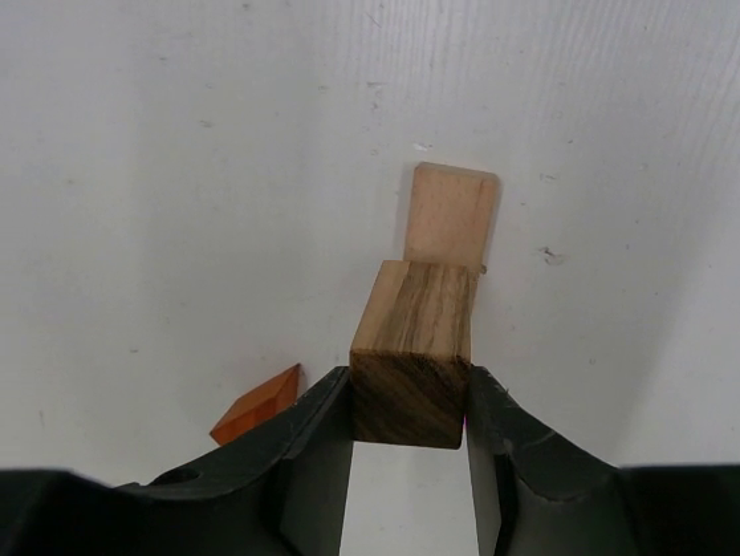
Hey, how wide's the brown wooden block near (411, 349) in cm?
3.0
